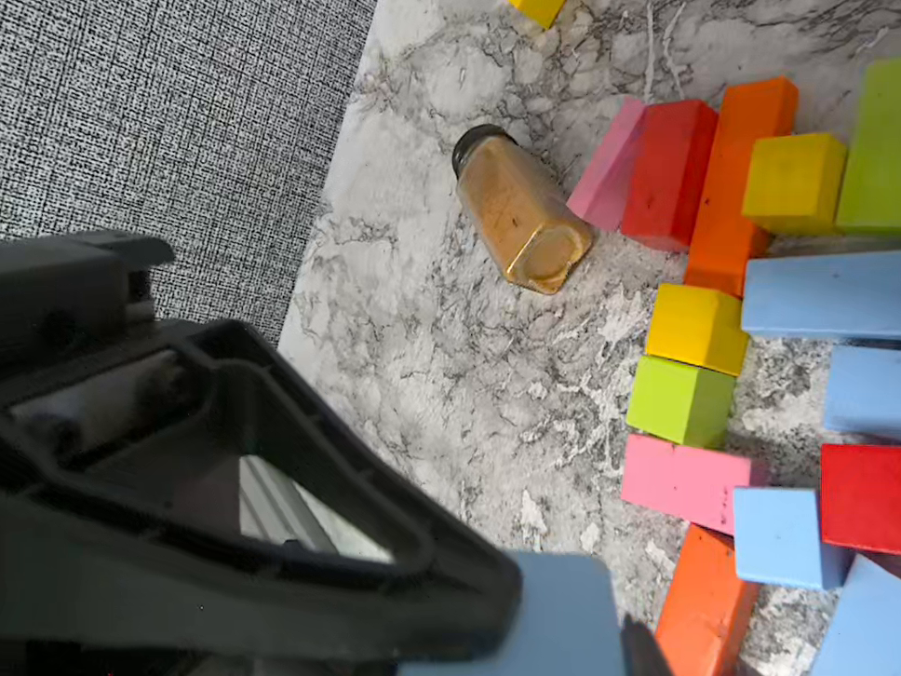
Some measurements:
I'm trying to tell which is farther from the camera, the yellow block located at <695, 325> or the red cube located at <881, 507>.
It's the yellow block.
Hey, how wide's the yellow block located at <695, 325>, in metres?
My estimate is 0.040 m.
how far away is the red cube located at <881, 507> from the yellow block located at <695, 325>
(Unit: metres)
Straight line: 0.091 m.
